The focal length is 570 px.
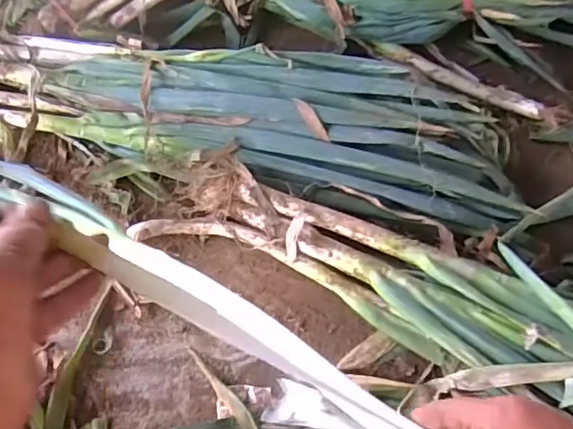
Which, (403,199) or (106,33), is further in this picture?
(106,33)

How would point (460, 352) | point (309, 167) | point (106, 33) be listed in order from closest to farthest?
point (460, 352) < point (309, 167) < point (106, 33)

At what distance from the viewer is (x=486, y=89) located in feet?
3.131

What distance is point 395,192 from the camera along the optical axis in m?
0.800

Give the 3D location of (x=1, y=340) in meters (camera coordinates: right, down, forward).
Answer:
(-0.111, 0.049, 0.210)

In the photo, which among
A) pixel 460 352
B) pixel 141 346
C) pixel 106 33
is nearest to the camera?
pixel 460 352

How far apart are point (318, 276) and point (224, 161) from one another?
0.209 m

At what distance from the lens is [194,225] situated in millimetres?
806

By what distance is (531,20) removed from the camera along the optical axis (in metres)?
0.998

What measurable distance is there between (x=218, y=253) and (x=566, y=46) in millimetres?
717

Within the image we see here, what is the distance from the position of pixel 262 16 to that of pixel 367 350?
2.016 ft

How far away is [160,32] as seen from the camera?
3.298 feet

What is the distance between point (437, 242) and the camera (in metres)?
0.816

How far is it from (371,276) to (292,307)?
11.6cm

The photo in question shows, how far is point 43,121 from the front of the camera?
865 mm

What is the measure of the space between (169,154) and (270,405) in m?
0.386

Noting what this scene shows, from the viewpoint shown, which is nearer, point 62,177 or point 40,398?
point 40,398

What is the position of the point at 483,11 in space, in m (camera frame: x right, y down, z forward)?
(0.328, -0.341, 0.992)

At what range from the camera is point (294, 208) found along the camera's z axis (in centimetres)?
78.2

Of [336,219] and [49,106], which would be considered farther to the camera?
[49,106]

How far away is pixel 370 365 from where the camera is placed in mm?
736

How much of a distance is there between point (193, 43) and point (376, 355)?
0.645 meters

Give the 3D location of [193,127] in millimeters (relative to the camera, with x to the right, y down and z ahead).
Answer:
(-139, -131, 837)
